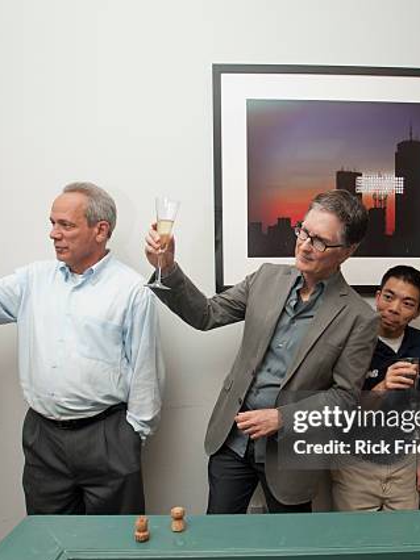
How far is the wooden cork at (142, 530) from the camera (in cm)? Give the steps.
Opposite edges: (142, 515), (142, 542)
True span ≈ 5.4 cm
Apparent span = 542 - 515 = 27 px
Focal length ≈ 470 px
Distance = focal length · true span / apparent span = 470 · 5.4 / 27 = 94.0 cm
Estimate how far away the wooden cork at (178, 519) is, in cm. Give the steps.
Opposite edges: (177, 506), (178, 532)
True span ≈ 5.4 cm
Apparent span = √((178 - 177)² + (532 - 506)²) = 26 px
Distance = focal length · true span / apparent span = 470 · 5.4 / 26 = 97.6 cm
